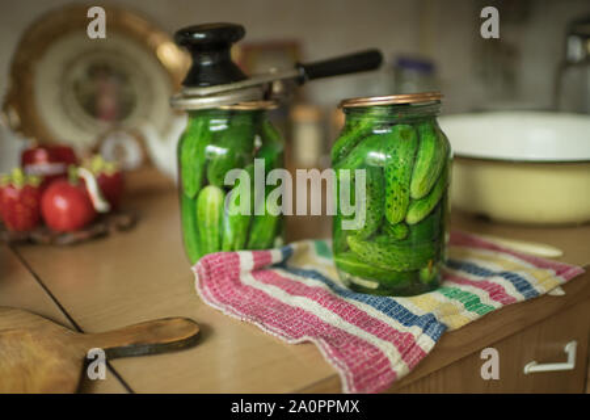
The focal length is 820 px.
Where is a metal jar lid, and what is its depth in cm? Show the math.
Pixel: (392, 100)
Opposite edges: (338, 105), (442, 96)
Size in pixels = sqrt((442 - 338)^2 + (105 - 96)^2) = 104 px
Physical size ≈ 8.5 cm
Depth = focal length * physical size / size in pixels = 820 * 8.5 / 104 = 67.0 cm
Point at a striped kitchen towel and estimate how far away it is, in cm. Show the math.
Pixel: (369, 319)
Opposite edges: (209, 303), (581, 272)
Size in pixels = sqrt((581 - 209)^2 + (303 - 272)^2) = 373 px
Physical size ≈ 31.5 cm
Depth = focal length * physical size / size in pixels = 820 * 31.5 / 373 = 69.2 cm
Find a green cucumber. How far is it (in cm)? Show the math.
Pixel: (399, 172)
Opposite edges: (393, 223), (404, 125)
Size in pixels = sqrt((404 - 393)^2 + (223 - 125)^2) = 99 px
Physical size ≈ 8.1 cm
Depth = focal length * physical size / size in pixels = 820 * 8.1 / 99 = 67.1 cm
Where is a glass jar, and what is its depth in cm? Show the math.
Pixel: (392, 194)
Opposite edges: (390, 294), (397, 95)
Size in pixels = sqrt((397 - 390)^2 + (294 - 95)^2) = 199 px
Physical size ≈ 16.7 cm
Depth = focal length * physical size / size in pixels = 820 * 16.7 / 199 = 68.8 cm
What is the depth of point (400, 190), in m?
0.67
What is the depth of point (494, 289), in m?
0.70
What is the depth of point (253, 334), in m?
0.65
